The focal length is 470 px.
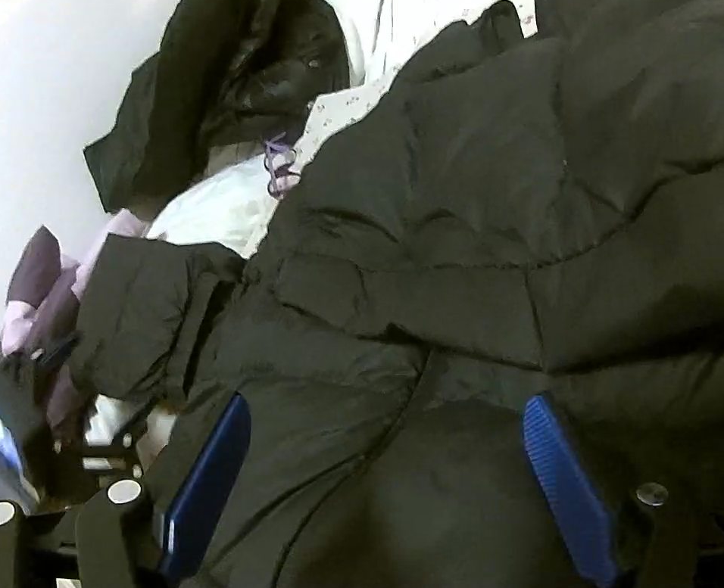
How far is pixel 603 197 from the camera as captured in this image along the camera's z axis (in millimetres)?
175

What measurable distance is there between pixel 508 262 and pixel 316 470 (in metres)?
0.130

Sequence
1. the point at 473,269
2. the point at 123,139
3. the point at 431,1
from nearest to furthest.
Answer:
1. the point at 473,269
2. the point at 431,1
3. the point at 123,139

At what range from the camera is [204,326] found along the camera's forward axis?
0.397m

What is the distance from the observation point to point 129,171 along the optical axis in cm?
68.7

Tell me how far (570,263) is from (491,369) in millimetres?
54

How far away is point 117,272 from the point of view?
17.59 inches

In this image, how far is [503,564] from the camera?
0.121m

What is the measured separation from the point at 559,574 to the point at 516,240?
146mm

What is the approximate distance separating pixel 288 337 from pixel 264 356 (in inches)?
0.98

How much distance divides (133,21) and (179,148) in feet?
1.776

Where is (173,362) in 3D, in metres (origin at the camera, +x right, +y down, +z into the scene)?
(-0.167, 0.061, 0.386)

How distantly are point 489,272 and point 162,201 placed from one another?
26.77 inches

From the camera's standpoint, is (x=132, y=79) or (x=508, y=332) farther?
(x=132, y=79)

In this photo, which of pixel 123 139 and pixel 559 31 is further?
pixel 123 139

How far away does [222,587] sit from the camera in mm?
176

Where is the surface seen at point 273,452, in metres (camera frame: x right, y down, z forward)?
(-0.046, 0.083, 0.230)

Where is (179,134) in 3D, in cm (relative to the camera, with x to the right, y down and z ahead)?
(-27.9, -24.0, 64.1)

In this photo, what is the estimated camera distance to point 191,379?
38.5 centimetres

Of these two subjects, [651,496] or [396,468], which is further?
[396,468]

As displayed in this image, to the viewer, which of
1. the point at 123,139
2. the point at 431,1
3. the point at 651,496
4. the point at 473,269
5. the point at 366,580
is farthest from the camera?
the point at 123,139

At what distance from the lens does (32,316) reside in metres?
0.469

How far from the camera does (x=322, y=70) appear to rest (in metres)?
0.599
